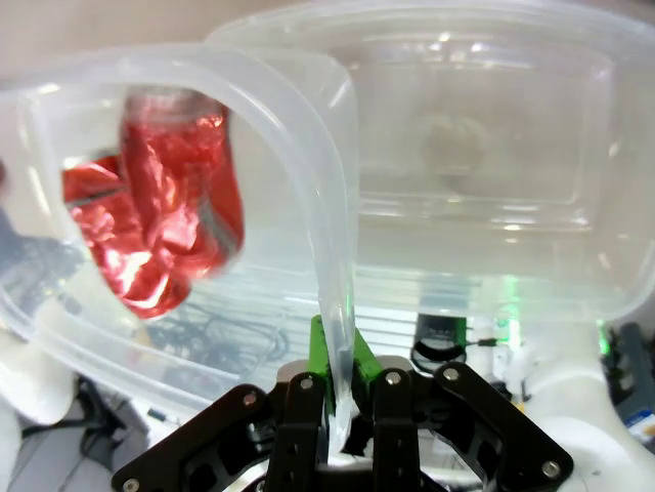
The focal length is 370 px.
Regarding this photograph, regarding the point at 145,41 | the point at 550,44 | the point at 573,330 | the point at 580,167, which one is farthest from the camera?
the point at 573,330

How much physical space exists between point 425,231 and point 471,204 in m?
0.051

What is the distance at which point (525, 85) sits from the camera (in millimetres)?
240

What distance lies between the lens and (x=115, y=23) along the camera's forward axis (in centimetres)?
29.7

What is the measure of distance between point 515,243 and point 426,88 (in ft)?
0.528

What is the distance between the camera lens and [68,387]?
18.82 inches

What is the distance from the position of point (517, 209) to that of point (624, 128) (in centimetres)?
12.6

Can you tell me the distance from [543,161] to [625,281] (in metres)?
0.167

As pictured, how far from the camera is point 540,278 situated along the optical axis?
32.5 centimetres

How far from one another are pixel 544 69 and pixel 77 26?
1.606ft

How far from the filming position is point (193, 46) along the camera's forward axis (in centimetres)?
29.2

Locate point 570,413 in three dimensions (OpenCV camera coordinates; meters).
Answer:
(0.255, 0.168, 0.305)

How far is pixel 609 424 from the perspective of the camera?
27.7cm

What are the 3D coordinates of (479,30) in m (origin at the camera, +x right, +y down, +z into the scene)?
(0.114, -0.169, 0.229)

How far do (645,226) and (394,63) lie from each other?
0.912ft

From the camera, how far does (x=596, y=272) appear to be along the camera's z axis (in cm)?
30.1

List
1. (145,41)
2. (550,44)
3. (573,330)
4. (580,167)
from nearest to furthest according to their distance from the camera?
(550,44), (580,167), (145,41), (573,330)

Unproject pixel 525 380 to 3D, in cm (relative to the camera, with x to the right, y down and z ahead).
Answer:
(23.8, 15.3, 38.6)

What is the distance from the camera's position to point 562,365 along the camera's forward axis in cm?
35.3

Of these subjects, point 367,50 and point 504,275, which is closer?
point 367,50

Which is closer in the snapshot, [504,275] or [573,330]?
[504,275]

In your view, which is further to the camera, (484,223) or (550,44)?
(484,223)

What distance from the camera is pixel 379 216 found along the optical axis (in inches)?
13.44
